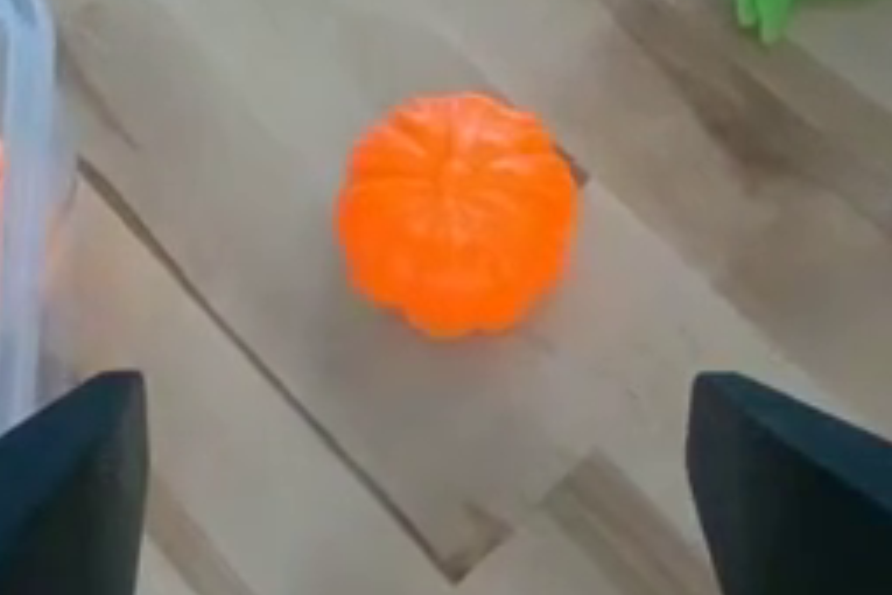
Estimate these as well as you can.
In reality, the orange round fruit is 52 millimetres wide.
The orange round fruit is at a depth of 233 millimetres.
